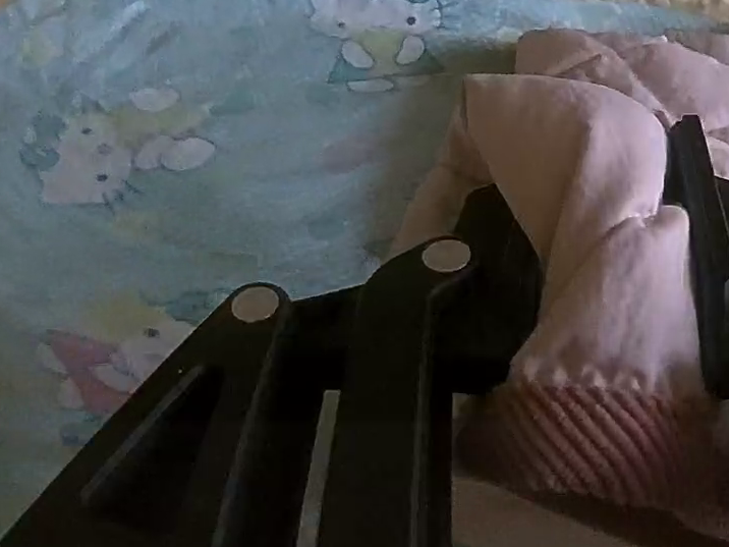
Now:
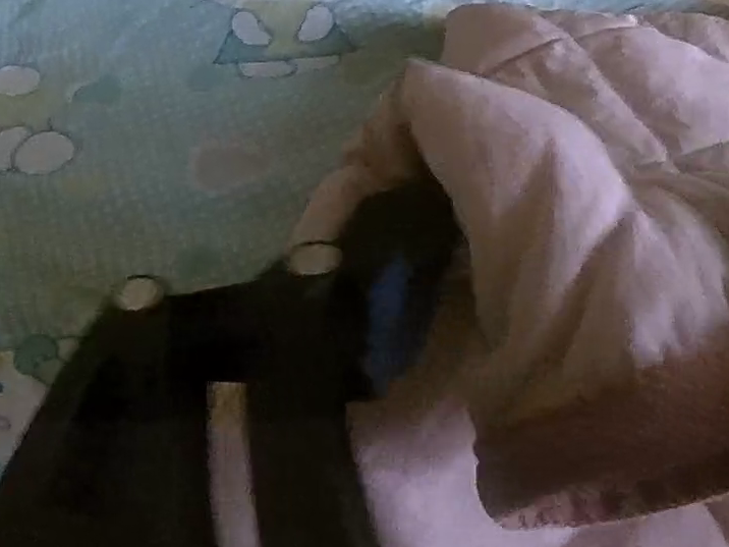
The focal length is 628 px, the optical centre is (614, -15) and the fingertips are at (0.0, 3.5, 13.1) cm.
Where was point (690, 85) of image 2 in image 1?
[705, 84]
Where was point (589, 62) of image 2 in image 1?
[627, 69]
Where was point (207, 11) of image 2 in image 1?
[319, 42]
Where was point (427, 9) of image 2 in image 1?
[500, 36]
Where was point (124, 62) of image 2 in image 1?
[251, 83]
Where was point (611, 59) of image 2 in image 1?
[644, 67]
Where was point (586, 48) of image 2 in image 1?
[626, 59]
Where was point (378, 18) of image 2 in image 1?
[461, 45]
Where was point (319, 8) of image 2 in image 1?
[412, 38]
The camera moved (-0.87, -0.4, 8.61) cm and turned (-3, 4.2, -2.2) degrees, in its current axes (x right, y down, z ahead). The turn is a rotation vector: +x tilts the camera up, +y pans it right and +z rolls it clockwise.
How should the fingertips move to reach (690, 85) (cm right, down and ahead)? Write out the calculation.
Same point in image 1: (705, 84)
Lens distortion: small
Corrected for the turn = (705, 84) rotated by (3, -4.2, 2.2) degrees = (655, 52)
Parallax in x = 655 − 690 = -35 px
Pixels from centre = 655 − 614 = 41 px
Depth = (focal length × move right − pixels from centre × move ahead) ÷ parallax = (628 × (-0.87) − 41 × 8.61) ÷ (-35) = (-546.36 − 353.01) ÷ (-35) = -899.37 ÷ (-35) = 25.7 cm
Right of the camera = (x − centre x) × depth ÷ focal length = (690 − 614) × 25.7 ÷ 628 = 3.1 cm
Down from the camera = (y − centre y) × depth ÷ focal length = (85 − (-15)) × 25.7 ÷ 628 = 4.1 cm
From the fingertips = (right, down, depth) − fingertips = (3.1, 4.1, 25.7) − (0.0, 3.5, 13.1) = (3.1, 0.6, 12.6) cm
Would the fingertips close on that exact spot? no
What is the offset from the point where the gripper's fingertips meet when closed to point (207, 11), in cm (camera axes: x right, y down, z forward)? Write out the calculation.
Same point in image 1: (319, 42)
Lens distortion: too large to triangulate
Depth by eye ≈ 28.1 cm
Right of the camera ≈ -21.6 cm
Down from the camera ≈ 1.4 cm
From the fingertips = (right, down, depth) − fingertips = (-21.6, 1.4, 28.1) − (0.0, 3.5, 13.1) = (-21.6, -2.1, 15.0) cm
Would the fingertips close on that exact spot? no
